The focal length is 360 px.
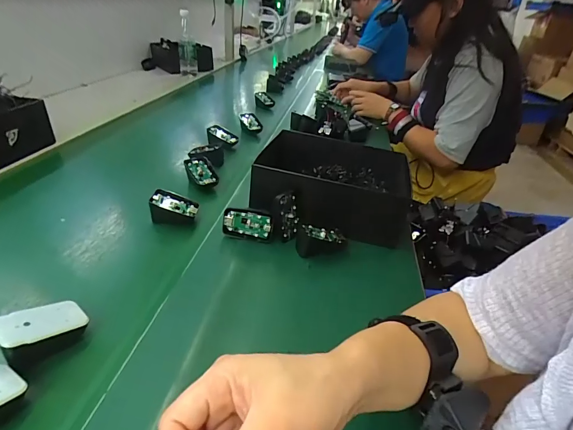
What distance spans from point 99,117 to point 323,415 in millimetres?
1073

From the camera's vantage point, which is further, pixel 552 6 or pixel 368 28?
pixel 552 6

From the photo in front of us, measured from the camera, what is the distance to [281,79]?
1.26m

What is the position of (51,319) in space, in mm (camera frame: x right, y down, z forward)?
(-216, 96, 329)

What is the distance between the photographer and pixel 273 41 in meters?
2.27

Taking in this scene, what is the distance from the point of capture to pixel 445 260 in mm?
762

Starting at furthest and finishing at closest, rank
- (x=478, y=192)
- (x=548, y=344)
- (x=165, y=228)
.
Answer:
(x=478, y=192) → (x=165, y=228) → (x=548, y=344)

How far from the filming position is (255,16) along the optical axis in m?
2.20

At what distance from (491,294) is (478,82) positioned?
0.66 meters

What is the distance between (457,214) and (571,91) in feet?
6.11

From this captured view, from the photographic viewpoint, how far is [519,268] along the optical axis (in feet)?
0.92

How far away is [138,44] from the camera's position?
51.02 inches

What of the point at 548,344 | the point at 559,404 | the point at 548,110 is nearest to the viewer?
the point at 559,404

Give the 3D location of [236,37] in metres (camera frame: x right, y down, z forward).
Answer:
(-0.250, -0.891, 1.794)

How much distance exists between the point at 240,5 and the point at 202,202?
140.5 cm

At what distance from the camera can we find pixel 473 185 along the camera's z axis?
0.97m

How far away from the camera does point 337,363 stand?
0.22 m

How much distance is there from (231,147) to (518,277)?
0.63 m

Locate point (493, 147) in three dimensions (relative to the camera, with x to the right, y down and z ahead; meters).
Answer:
(0.550, -0.179, 0.949)

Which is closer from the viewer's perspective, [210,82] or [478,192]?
[478,192]

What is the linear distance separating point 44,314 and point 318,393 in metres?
0.28

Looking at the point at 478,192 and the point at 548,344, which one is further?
the point at 478,192

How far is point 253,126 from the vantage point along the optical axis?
2.814 ft
